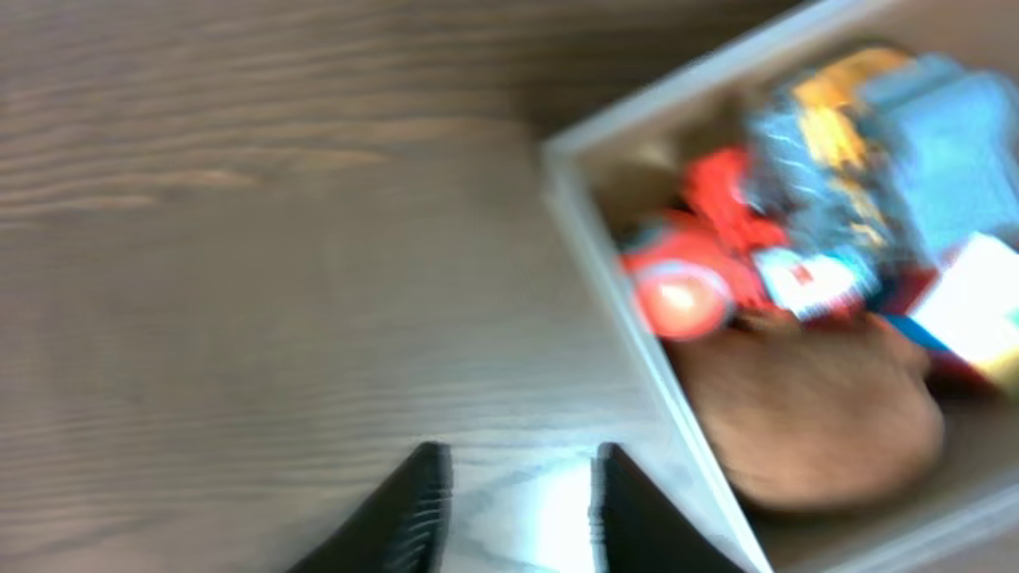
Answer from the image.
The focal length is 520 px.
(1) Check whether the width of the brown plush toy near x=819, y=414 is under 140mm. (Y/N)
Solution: Y
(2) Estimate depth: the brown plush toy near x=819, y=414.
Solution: About 0.212m
